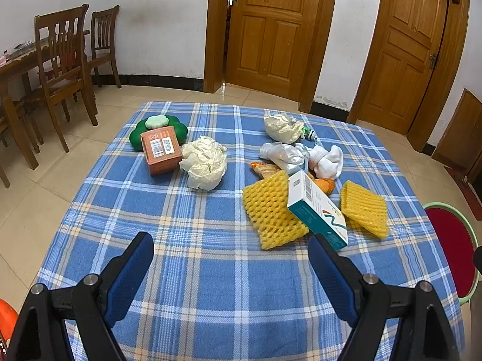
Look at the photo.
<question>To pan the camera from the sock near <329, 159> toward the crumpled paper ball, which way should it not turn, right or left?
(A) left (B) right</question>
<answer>B</answer>
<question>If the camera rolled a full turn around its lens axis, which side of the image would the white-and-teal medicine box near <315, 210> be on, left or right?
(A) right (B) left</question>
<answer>A</answer>
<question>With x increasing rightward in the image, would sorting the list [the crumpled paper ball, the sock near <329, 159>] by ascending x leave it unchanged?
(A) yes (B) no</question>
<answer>A</answer>
